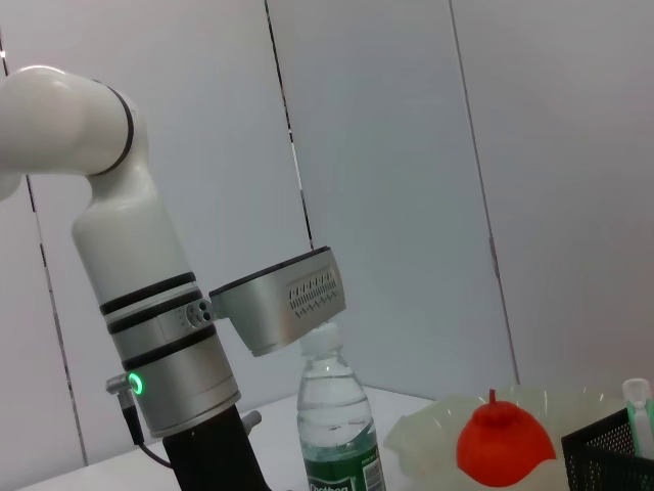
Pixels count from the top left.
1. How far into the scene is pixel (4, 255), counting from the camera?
approx. 0.841 meters
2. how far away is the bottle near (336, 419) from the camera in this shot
approx. 0.471 meters
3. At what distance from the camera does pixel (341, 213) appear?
approx. 0.958 meters
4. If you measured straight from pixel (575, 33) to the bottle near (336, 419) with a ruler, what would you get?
approx. 0.407 meters
